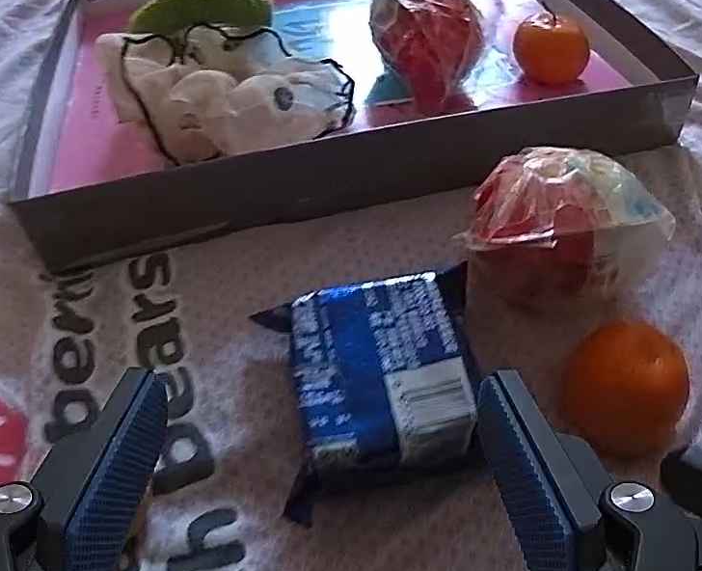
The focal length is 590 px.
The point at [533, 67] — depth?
Approx. 11 inches.
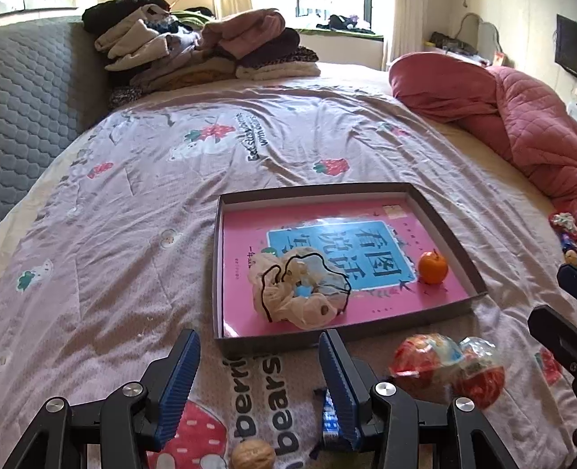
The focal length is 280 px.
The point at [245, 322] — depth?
Approx. 10 inches.
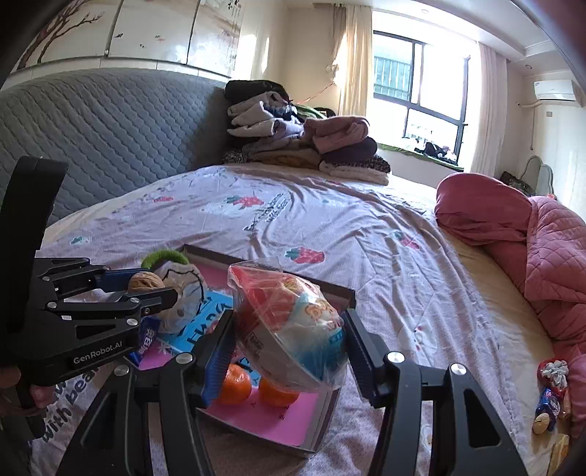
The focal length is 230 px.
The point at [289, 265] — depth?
Approx. 16 inches.
